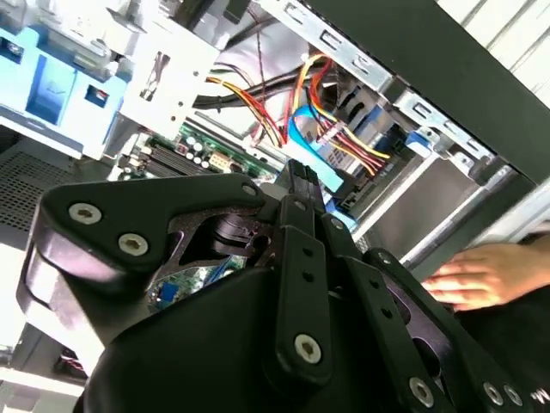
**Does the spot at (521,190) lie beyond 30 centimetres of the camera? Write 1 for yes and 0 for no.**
0

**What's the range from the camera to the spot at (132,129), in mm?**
256 millimetres

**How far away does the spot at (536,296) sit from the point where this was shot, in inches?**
25.5 inches

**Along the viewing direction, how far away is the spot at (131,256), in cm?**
6.8 centimetres

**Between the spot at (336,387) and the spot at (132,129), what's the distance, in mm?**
242 millimetres

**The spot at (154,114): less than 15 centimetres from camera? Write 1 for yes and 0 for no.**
0

